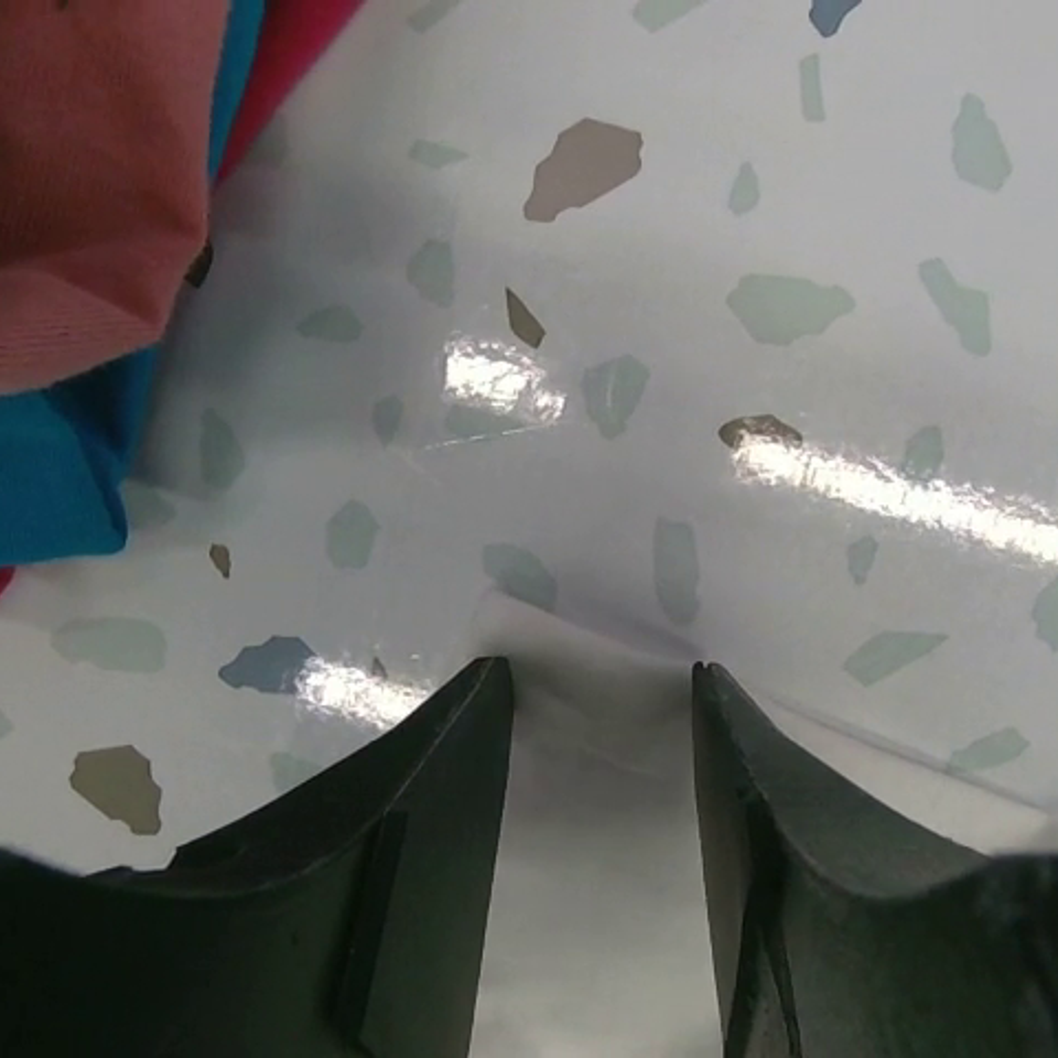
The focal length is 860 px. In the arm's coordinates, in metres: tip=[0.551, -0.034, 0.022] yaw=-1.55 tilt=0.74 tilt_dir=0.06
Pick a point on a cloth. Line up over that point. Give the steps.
Cloth: pixel (287, 38)
Spot straight below the gripper: (601, 668)
Gap right in the image ~ -0.050 m
Gap up in the image ~ 0.104 m
Image right, in the arm's axes = (cos(yaw), sin(yaw)) = (cos(-1.55), sin(-1.55)) = (0.021, -1.000)
Image up, in the arm's axes = (-sin(yaw), cos(yaw)) = (1.000, 0.021)
Move = gap right * image right + gap up * image up = -0.050 * (0.021, -1.000) + 0.104 * (1.000, 0.021) = (0.103, 0.052) m
Goal = tip + move = (0.551, -0.034) + (0.103, 0.052) = (0.654, 0.018) m
Distance to move = sqrt(0.103**2 + 0.052**2) = 0.115 m
Already lined up (within 0.02 m)? 0.115 >= 0.02, so no
